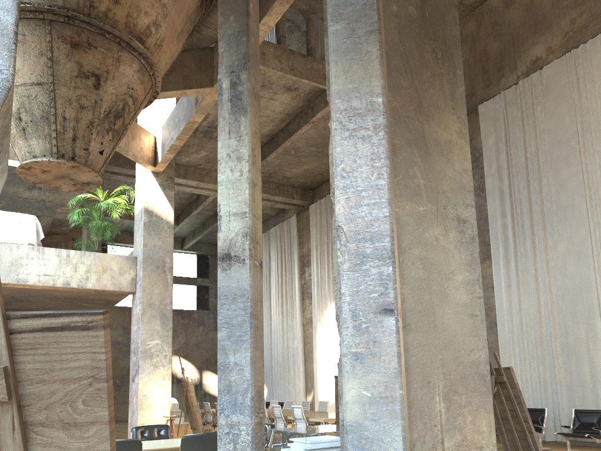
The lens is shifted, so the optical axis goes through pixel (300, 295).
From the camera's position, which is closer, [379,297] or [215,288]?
[379,297]

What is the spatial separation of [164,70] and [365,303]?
454cm

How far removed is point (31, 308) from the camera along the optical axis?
14.9 metres

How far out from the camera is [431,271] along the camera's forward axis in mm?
4073

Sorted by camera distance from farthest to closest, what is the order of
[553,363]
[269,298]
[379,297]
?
[269,298], [553,363], [379,297]

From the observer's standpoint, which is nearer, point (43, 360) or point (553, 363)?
point (43, 360)

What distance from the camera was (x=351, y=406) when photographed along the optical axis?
279cm

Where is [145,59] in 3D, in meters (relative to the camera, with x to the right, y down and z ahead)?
(-1.64, -2.50, 5.46)

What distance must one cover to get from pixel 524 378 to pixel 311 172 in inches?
435

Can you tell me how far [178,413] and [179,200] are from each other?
75.7ft

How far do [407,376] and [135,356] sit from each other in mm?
7138

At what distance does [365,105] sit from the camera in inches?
120

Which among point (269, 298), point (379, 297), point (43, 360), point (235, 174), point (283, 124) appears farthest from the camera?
point (269, 298)

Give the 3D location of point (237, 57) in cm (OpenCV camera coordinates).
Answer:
(-59, -224, 486)

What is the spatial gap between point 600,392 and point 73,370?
1190 cm

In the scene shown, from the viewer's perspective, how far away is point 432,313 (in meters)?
4.00

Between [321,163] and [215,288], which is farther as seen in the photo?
[215,288]

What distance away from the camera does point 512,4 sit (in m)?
13.3

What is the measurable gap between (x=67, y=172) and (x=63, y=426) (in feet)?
17.2

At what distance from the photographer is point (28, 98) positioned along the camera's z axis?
4.95 m

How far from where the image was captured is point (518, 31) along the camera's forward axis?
42.8ft

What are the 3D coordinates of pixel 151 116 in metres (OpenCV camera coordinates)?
(-3.01, -3.60, 10.40)

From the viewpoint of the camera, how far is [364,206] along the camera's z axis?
295 centimetres
